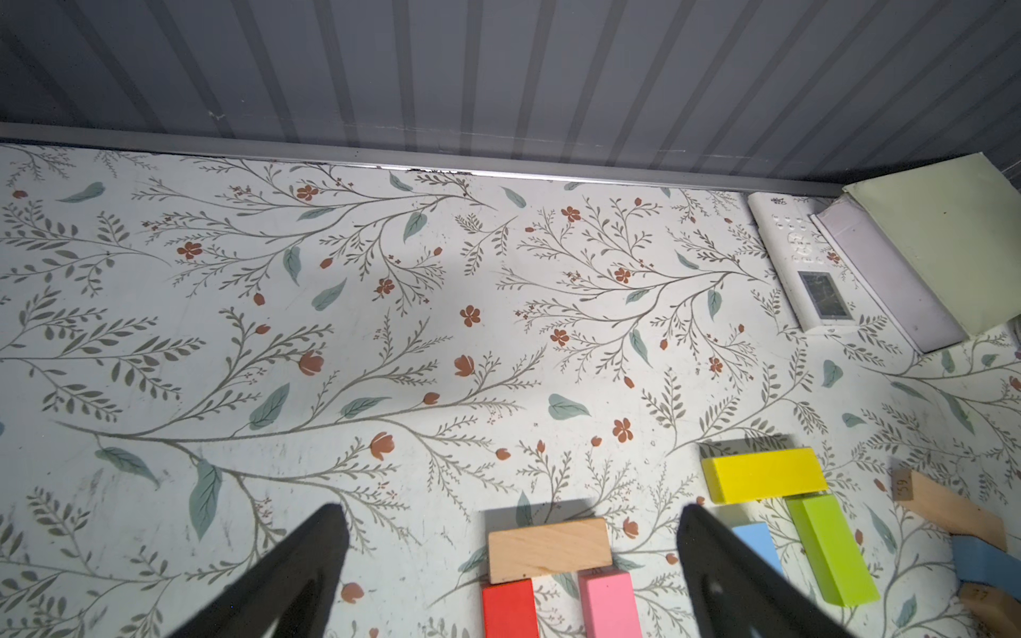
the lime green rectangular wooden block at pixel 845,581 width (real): 3.5 centimeters
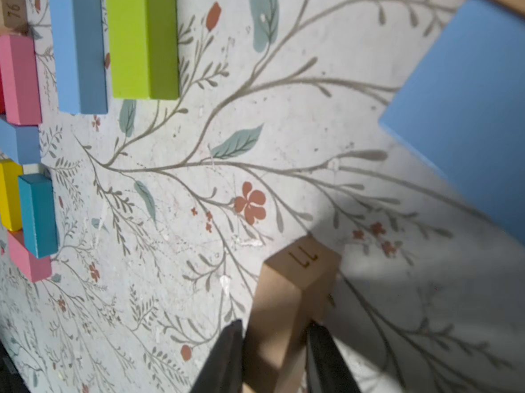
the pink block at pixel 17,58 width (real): 2.7 centimeters
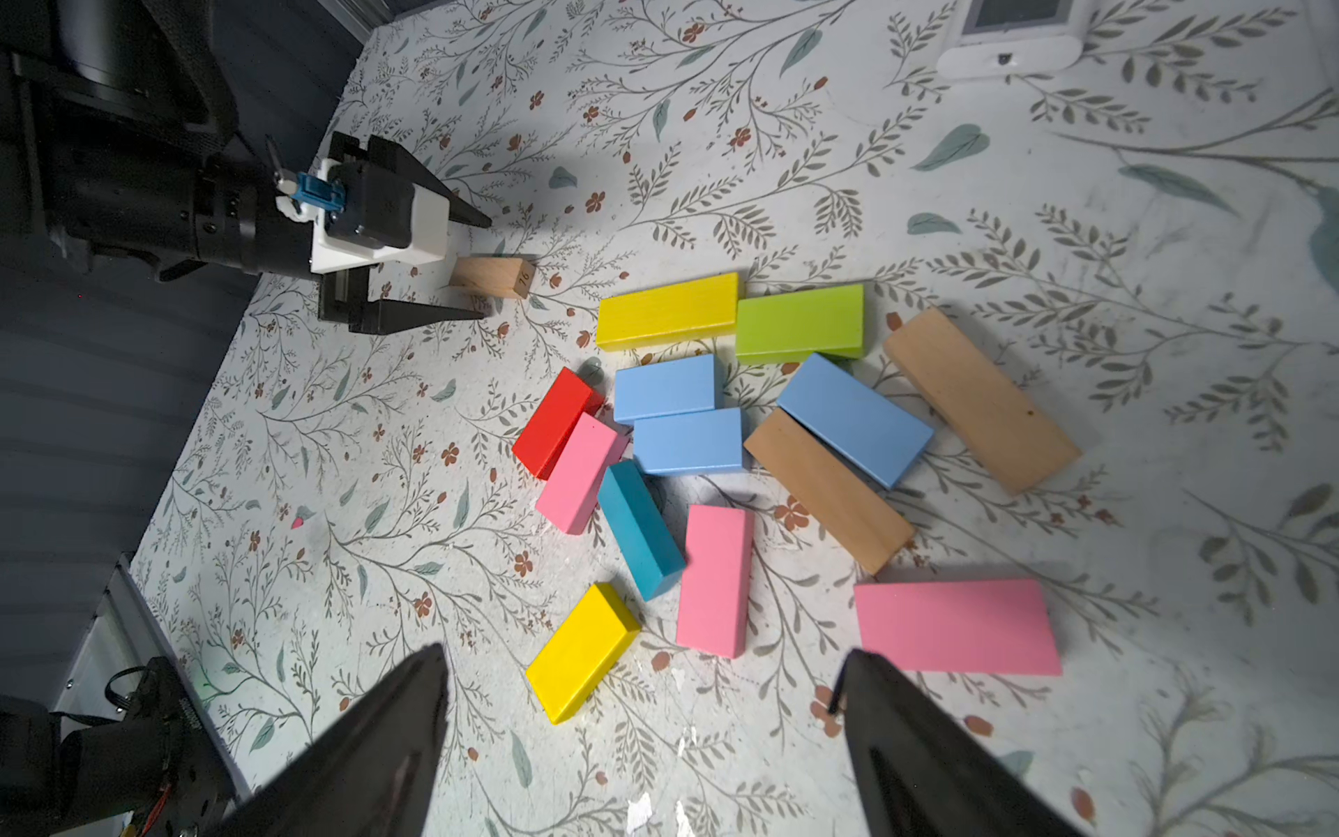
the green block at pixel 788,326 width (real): 3.3 centimeters
